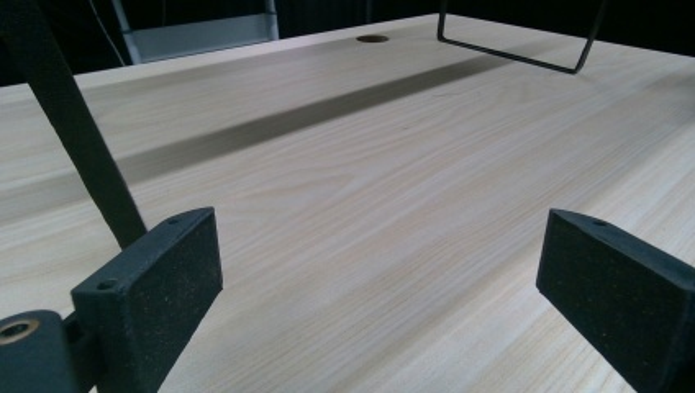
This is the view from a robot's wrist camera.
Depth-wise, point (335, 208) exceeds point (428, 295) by 6.6cm.
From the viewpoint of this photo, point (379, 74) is 53.7cm away.
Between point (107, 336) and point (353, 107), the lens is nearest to point (107, 336).
